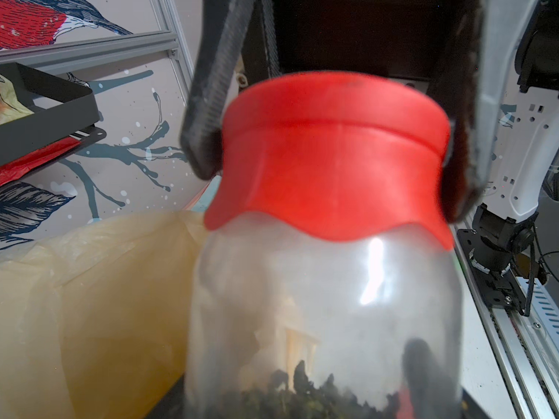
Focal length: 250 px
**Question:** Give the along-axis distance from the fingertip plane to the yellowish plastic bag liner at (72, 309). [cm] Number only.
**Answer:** 11.0

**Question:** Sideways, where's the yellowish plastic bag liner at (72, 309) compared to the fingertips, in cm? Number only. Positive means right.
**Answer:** -22.2

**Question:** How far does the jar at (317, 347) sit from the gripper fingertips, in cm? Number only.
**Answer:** 4.4

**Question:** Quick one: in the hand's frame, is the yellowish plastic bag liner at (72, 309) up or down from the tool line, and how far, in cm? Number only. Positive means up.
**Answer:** -9.1

